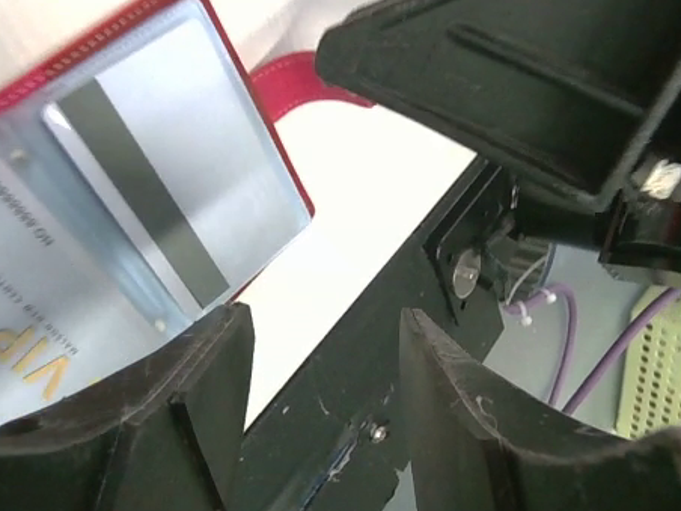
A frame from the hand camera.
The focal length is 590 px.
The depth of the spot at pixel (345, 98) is 24.8 cm.
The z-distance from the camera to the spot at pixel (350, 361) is 29.5 cm.
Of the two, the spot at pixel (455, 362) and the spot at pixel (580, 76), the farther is the spot at pixel (580, 76).
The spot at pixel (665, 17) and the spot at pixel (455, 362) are 9.7 cm apart.
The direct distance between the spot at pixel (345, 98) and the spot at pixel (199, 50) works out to 7.8 cm.
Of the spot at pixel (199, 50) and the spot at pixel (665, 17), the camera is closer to the spot at pixel (665, 17).
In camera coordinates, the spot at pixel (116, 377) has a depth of 9.4 cm.
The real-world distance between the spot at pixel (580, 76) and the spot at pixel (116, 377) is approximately 12.4 cm.
